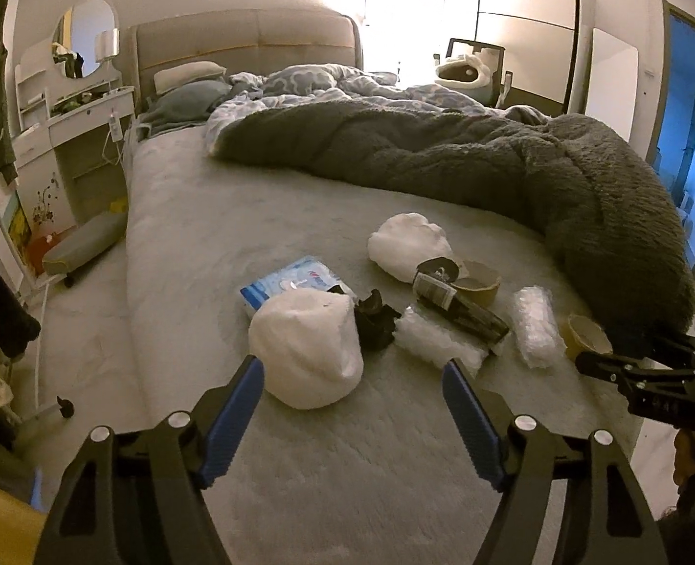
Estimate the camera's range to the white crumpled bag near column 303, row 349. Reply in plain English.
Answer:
14.7 centimetres.
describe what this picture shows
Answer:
A bedroom seen from above two black gripper jaws, with assorted small items scattered across a bed and bedding pushed towards the back.
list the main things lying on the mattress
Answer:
white soft bundles, blue-and-white packet, clear plastic rolls, tape rolls, dark cylindrical item, black crumpled item, pillows, blanket
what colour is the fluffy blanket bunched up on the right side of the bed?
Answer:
It's dark grey.
